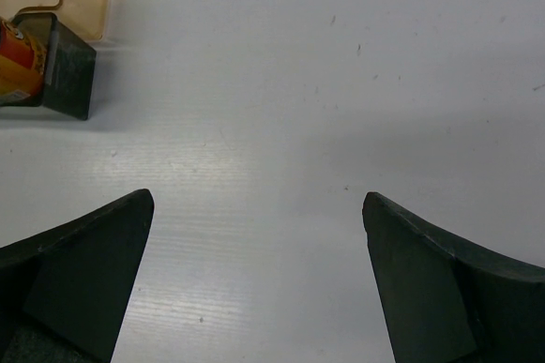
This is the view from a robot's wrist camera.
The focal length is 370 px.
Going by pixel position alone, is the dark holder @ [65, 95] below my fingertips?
No.
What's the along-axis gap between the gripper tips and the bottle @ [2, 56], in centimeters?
Looks like 13.6 cm.
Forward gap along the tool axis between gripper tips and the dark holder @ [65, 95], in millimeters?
158 mm more.
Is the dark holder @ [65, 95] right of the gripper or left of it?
Left, no doubt.
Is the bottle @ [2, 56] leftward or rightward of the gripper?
My answer: left.
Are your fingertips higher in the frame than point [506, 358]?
Yes.
